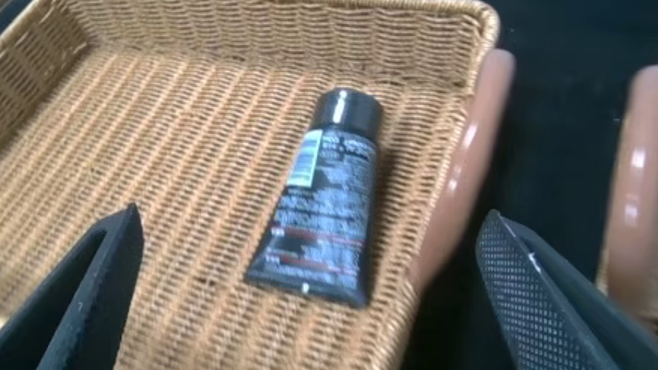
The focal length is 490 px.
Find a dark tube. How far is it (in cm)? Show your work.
Position in the image: (322, 199)
Endpoints: (305, 293), (350, 89)
Apparent size = sqrt((350 - 305)^2 + (293 - 89)^2) = 209 px
Physical size: about 12.7 cm
Depth = focal length * physical size / apparent size = 490 * 12.7 / 209 = 29.8 cm
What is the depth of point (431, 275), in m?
0.203
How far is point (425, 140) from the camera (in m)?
0.322
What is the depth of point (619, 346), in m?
0.086
